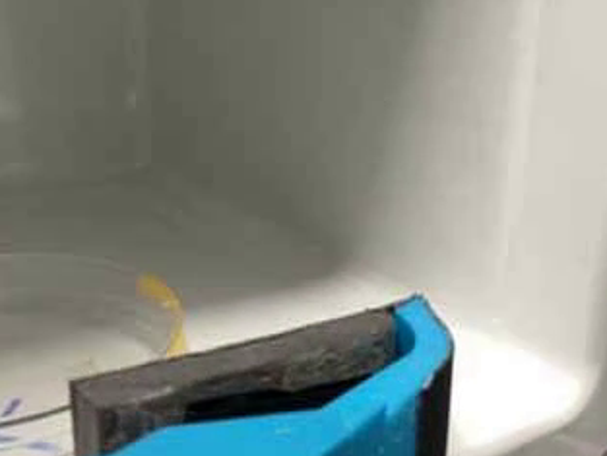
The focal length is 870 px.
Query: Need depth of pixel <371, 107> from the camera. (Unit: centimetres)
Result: about 26.9 centimetres
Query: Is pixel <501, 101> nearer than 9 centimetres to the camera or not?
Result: no
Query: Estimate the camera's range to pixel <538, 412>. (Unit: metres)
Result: about 0.215 metres
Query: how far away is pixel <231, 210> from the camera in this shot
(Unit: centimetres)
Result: about 35.4 centimetres
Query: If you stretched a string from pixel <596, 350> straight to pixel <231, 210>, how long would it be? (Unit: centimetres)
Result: about 17.6 centimetres
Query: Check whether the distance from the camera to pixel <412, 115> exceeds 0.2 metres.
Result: yes
